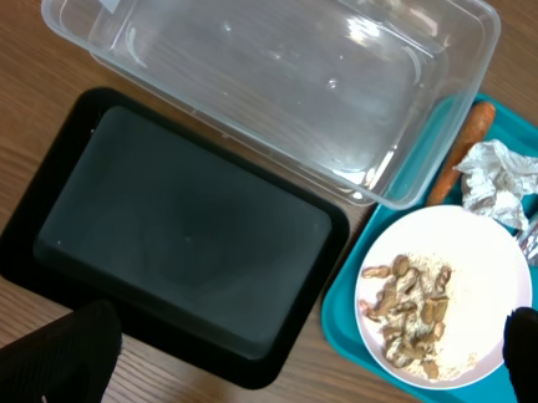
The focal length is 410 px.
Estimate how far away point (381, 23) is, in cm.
41.2
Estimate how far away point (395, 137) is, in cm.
41.8
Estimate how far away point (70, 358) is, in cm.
7.6
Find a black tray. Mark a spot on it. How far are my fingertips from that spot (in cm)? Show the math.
Where the fingertips would meet: at (309, 323), depth ≈ 9.5 cm
Black tray: at (131, 215), depth ≈ 38.5 cm
Ahead = object depth − fingertip depth = 38.5 − 9.5 = 29.0 cm
Right of the fingertips ≈ -17.3 cm
Down from the fingertips ≈ 0.1 cm
Total distance = √(ahead² + right² + down²) = √(29.0² + (-17.3)² + 0.1²) = 33.8 cm
